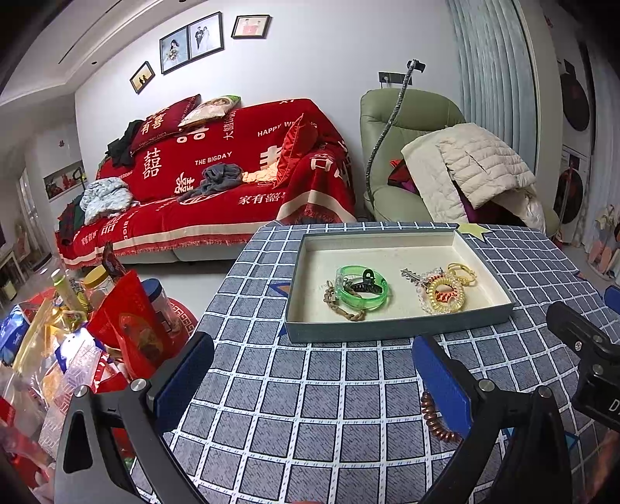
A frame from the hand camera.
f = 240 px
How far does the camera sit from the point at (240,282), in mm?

That's 370 mm.

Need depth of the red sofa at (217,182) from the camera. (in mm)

The camera is 1271 mm from the red sofa at (217,182).

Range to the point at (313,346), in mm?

260 mm from the camera.

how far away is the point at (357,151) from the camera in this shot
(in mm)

Around 1626 mm.

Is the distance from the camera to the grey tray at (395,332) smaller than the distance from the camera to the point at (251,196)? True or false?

True

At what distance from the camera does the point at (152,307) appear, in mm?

Around 457 mm.

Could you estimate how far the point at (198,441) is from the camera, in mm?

The depth is 163 mm.

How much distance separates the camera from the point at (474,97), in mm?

The point at (474,97) sits about 1087 mm away.

